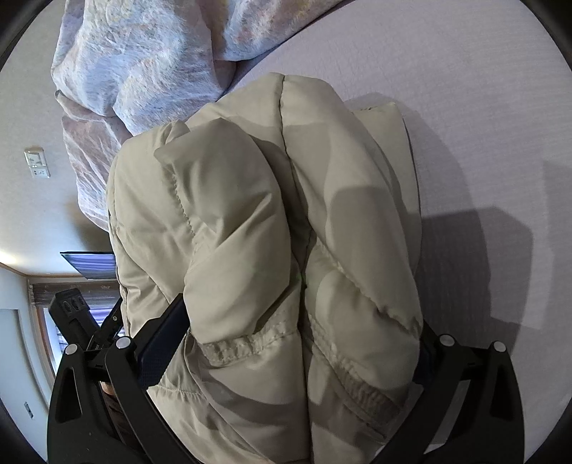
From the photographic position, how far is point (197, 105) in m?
0.255

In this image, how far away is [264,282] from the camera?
0.081m

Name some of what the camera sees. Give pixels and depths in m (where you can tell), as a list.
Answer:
- wall switch plate [37, 162]
- elastic hem [243, 346]: 0.078 m
- dim window [96, 310]
- jacket [250, 213]

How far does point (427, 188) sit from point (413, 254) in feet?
0.121

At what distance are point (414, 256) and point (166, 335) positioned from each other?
12.8 cm

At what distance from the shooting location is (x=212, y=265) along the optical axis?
8.1cm

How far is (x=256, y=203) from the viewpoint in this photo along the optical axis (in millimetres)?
86

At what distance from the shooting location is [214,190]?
3.19 inches

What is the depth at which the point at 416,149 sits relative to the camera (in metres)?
0.103

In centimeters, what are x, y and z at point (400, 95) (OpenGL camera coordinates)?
(7.3, 8.6, -10.4)

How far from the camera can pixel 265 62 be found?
0.196m

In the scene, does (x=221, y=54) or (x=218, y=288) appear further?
(x=221, y=54)

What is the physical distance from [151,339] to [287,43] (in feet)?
0.888

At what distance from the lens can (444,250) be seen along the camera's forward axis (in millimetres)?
95

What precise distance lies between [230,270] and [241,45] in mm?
244

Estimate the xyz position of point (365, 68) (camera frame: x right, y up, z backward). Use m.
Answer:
(0.058, 0.117, -0.118)

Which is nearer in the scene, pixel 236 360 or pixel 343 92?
pixel 236 360

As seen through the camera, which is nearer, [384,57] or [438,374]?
[438,374]
